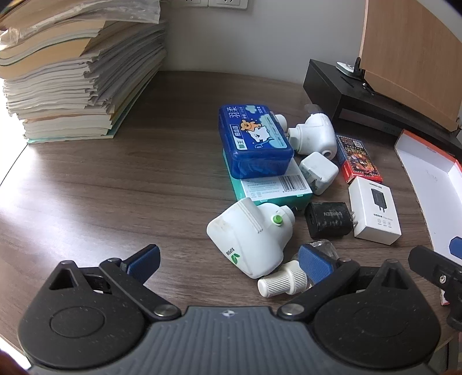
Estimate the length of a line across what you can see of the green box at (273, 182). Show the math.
True size ≈ 8.0 cm
Endpoints: (230, 180), (309, 185)
Apparent size = √((309 − 230)² + (185 − 180)²) = 79 px
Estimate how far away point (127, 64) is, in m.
0.260
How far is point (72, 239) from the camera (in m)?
0.175
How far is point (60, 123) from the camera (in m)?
0.239
